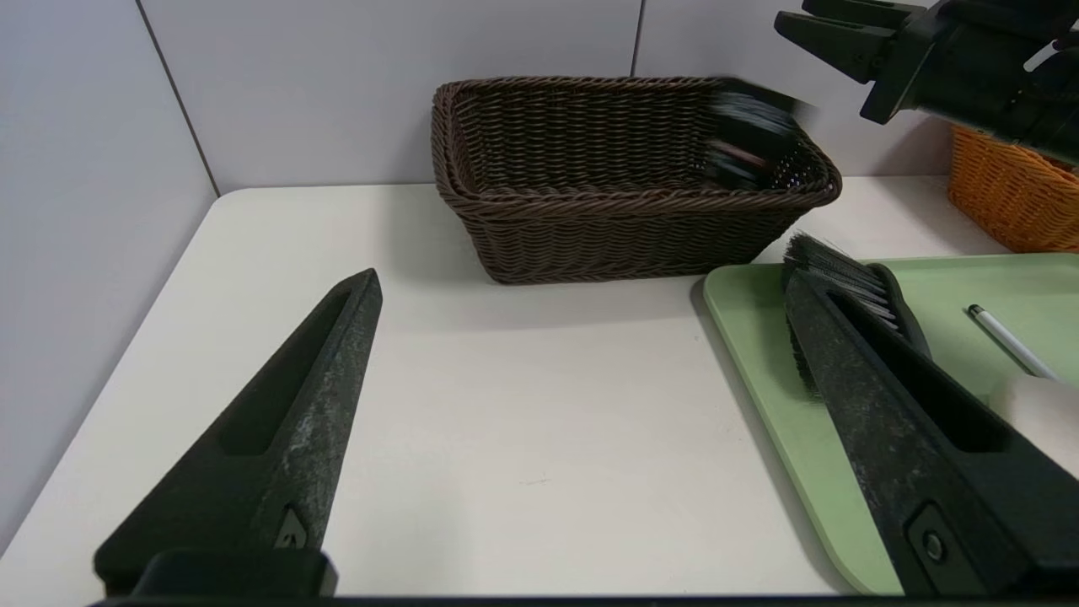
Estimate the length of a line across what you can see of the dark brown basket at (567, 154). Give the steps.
Physical size ≈ 29.3 cm
Edges: (437, 183), (835, 168)
Size in pixels = √((835 - 437)² + (183 - 168)²) = 398 px
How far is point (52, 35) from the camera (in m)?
0.33
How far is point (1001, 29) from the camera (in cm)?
27.0
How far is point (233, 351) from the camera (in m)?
0.38
